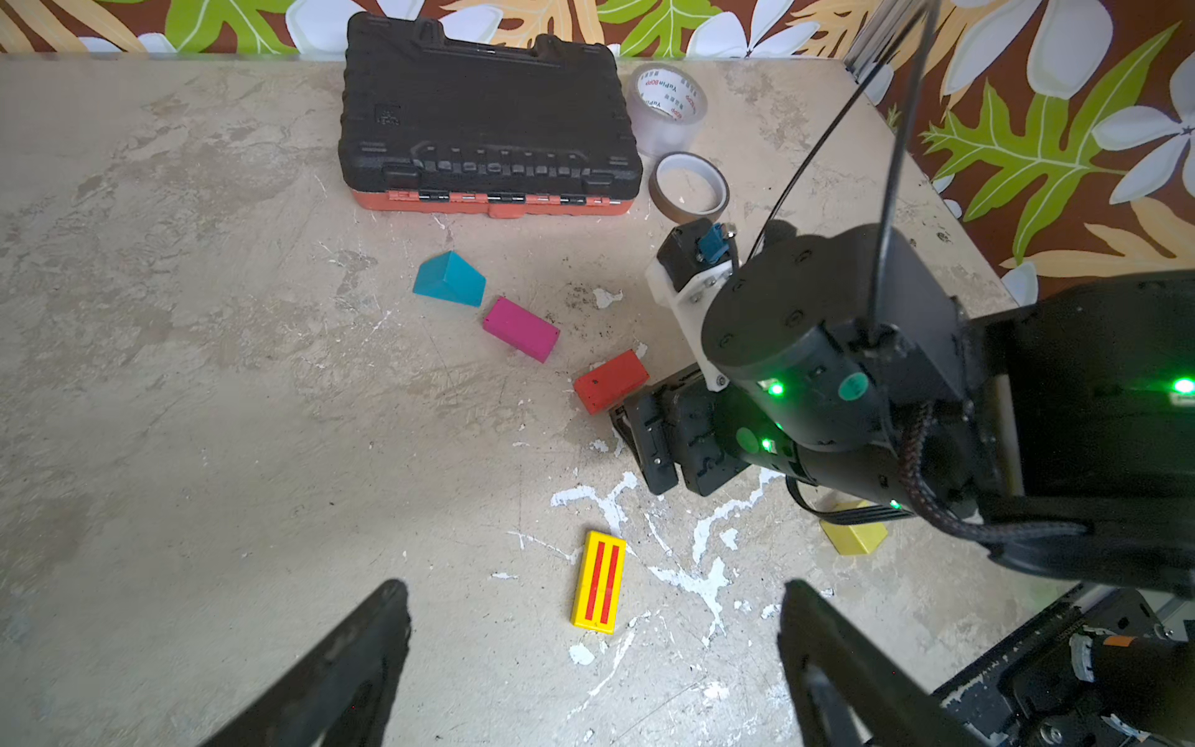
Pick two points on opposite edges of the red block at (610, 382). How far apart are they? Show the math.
Real span ≈ 6.3 cm
Edges: (581, 401), (641, 364)
Span in pixels = sqrt((641 - 581)^2 + (401 - 364)^2) = 70 px
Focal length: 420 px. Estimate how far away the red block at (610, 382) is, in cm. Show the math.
Distance = focal length * real span / span in pixels = 420 * 6.3 / 70 = 37.8 cm
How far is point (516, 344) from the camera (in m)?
0.356
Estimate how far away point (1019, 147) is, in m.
0.569
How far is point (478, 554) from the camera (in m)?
0.297
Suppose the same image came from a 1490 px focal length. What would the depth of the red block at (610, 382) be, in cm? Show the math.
Distance = focal length * real span / span in pixels = 1490 * 6.3 / 70 = 134.1 cm
